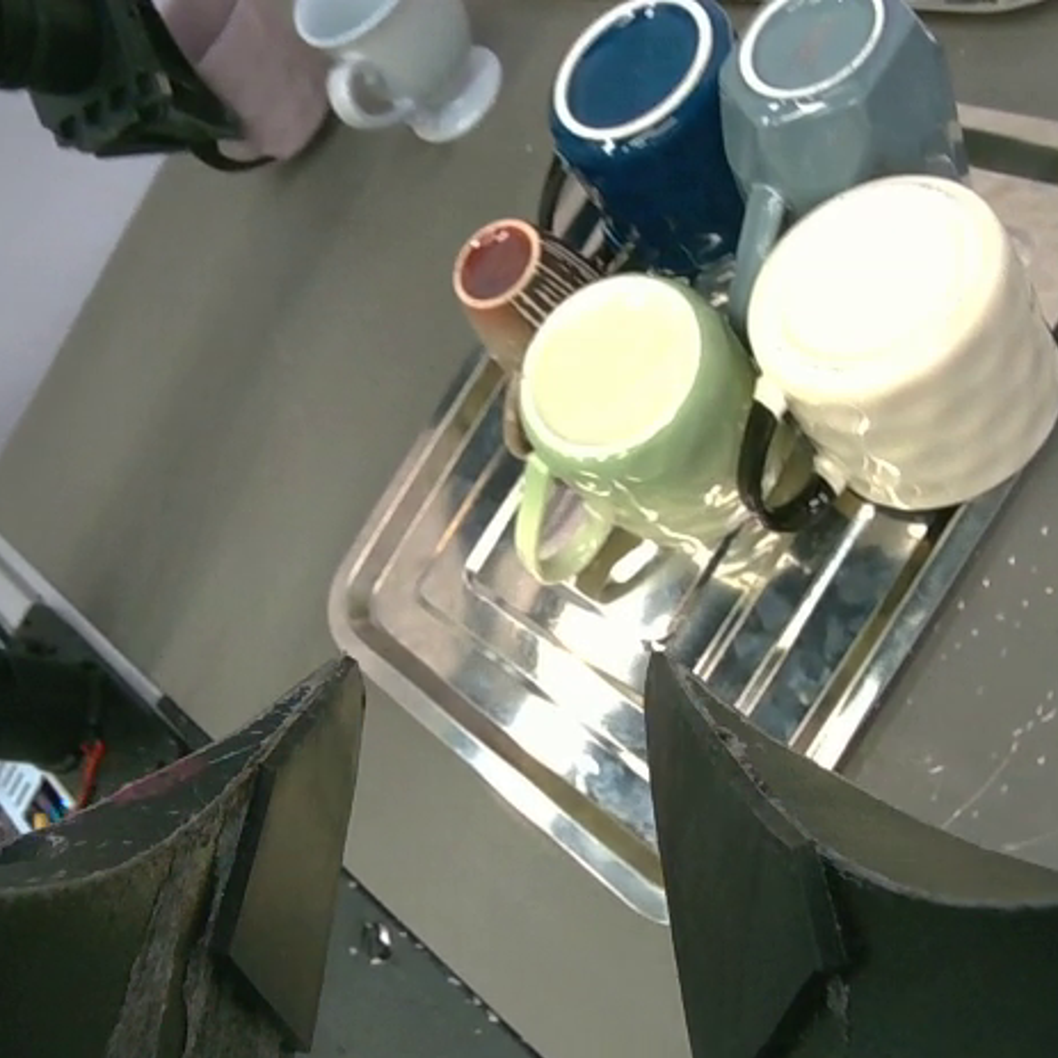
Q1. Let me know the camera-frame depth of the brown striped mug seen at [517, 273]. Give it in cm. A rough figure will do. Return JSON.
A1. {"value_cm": 36}

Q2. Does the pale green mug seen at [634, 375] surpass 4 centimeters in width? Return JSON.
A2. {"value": true}

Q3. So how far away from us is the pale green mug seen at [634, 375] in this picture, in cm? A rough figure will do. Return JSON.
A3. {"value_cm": 32}

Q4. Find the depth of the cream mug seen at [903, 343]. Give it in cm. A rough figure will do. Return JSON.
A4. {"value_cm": 27}

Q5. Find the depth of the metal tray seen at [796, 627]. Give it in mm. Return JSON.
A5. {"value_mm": 354}

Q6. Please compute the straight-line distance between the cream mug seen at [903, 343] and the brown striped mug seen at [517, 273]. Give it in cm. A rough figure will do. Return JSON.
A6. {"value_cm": 16}

